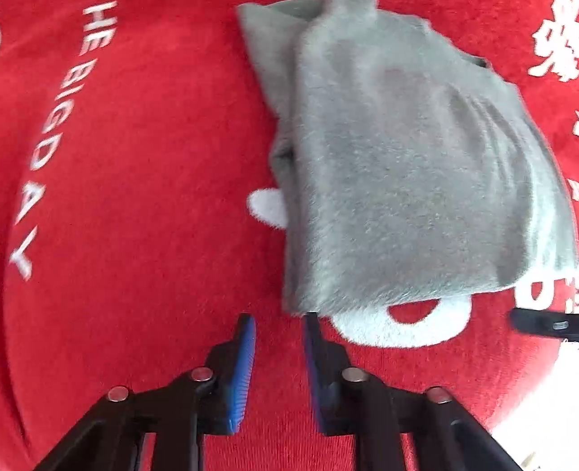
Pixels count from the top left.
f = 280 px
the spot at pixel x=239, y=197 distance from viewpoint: 15.9 centimetres
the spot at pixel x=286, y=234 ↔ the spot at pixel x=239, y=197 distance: 3.5 centimetres
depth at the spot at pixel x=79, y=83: 16.0 centimetres
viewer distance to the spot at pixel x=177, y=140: 16.1 centimetres
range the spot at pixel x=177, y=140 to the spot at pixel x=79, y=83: 12.8 centimetres
